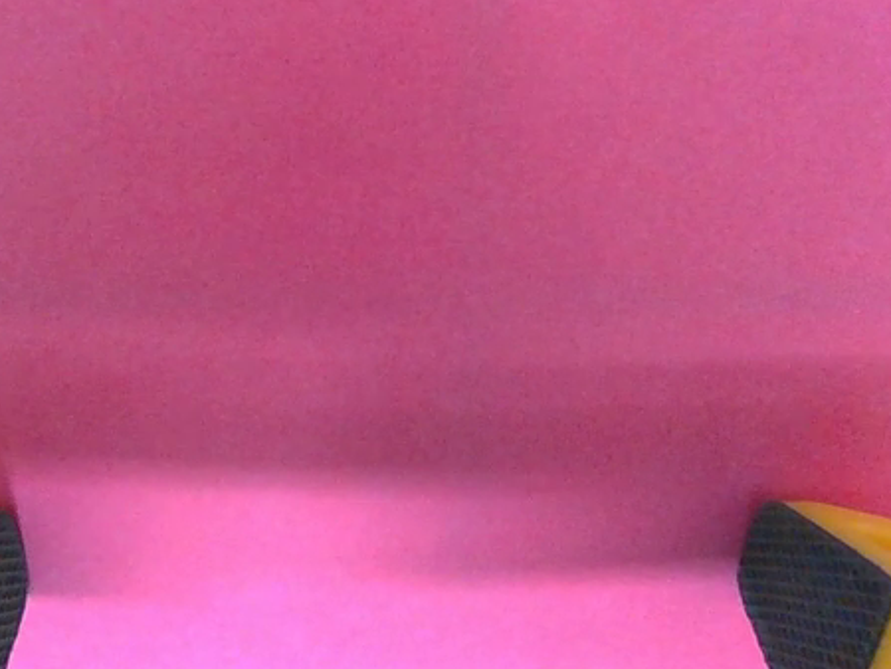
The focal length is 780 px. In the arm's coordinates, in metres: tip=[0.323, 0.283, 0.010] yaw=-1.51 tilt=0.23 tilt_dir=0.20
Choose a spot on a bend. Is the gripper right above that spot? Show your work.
Bend: pixel (383, 616)
Going straight down, the gripper lands at: (383, 543)
Gap right in the image: about 0.000 m
Gap up in the image: about -0.011 m
Image right, in the arm's axes = (cos(yaw), sin(yaw)) = (cos(-1.51), sin(-1.51)) = (0.061, -0.998)
Image up, in the arm's axes = (-sin(yaw), cos(yaw)) = (0.998, 0.061)
Move = gap right * image right + gap up * image up = 0.000 * (0.061, -0.998) + (-0.011) * (0.998, 0.061) = (-0.011, -0.001) m
New position = tip + move = (0.323, 0.283) + (-0.011, -0.001) = (0.312, 0.282) m
Length of the move = sqrt((-0.011)^2 + (-0.001)^2) = 0.011 m
Lined up (within 0.02 m)? 0.011 < 0.02, so yes
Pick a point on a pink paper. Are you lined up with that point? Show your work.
Pink paper: pixel (367, 171)
Going straight down, the gripper lands at: (383, 543)
Gap right in the image: about 0.000 m
Gap up in the image: about 0.045 m
Image right, in the arm's axes = (cos(yaw), sin(yaw)) = (cos(-1.51), sin(-1.51)) = (0.061, -0.998)
Image up, in the arm's axes = (-sin(yaw), cos(yaw)) = (0.998, 0.061)
Move = gap right * image right + gap up * image up = 0.000 * (0.061, -0.998) + 0.045 * (0.998, 0.061) = (0.045, 0.003) m
New position = tip + move = (0.323, 0.283) + (0.045, 0.003) = (0.368, 0.286) m
Length of the move = sqrt(0.045^2 + 0.003^2) = 0.045 m
Lined up (within 0.02 m)? 0.045 >= 0.02, so no
